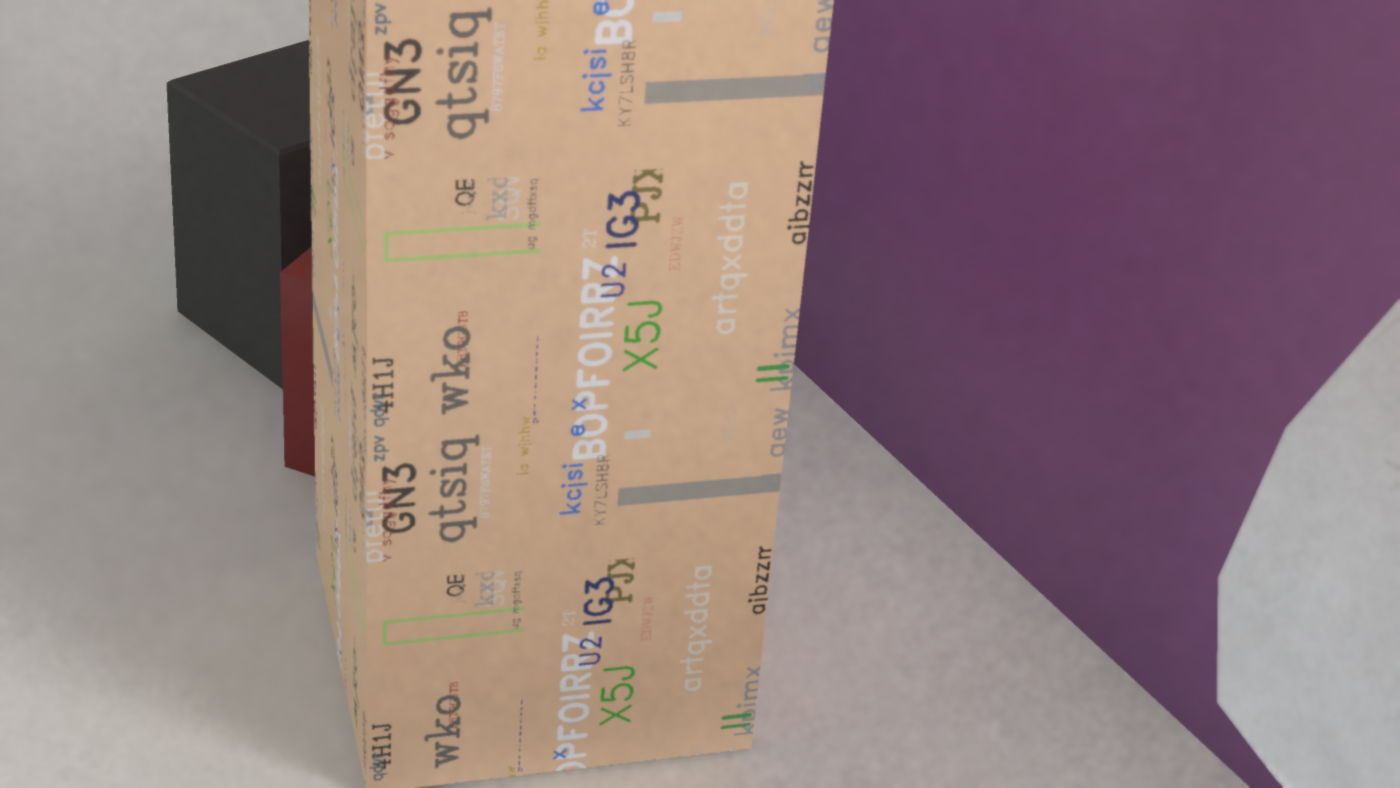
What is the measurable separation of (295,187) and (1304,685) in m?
0.290

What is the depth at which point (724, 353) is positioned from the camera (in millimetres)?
390

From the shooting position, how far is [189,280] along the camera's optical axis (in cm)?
53.8

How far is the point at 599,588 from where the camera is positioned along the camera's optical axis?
1.342 feet

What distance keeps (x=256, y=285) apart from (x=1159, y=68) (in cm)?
20.0

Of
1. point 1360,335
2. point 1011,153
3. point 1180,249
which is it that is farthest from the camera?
point 1011,153

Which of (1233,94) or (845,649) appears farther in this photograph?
(845,649)

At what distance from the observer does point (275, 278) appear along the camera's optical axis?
20.08 inches

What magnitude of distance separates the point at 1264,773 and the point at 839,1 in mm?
175

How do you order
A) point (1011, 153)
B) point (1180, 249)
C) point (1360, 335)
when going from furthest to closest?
point (1011, 153) → point (1180, 249) → point (1360, 335)

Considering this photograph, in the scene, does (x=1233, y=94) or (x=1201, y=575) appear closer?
(x=1233, y=94)

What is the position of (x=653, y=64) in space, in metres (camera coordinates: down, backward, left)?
(-0.048, -0.359, 0.007)

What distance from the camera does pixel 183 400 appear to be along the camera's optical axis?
0.519 metres

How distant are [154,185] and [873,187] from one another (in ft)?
0.626

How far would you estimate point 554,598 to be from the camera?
408 mm

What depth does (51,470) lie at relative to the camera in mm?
494

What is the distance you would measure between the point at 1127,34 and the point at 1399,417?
182 mm

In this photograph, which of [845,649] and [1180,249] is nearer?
[1180,249]

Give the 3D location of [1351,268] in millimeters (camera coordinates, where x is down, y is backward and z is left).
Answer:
(-20, -388, -102)

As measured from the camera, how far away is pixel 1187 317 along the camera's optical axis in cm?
42.6

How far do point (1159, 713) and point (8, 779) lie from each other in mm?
205

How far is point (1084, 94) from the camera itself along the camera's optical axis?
1.434 feet

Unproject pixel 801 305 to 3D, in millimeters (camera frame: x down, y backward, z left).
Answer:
(-19, -540, -22)
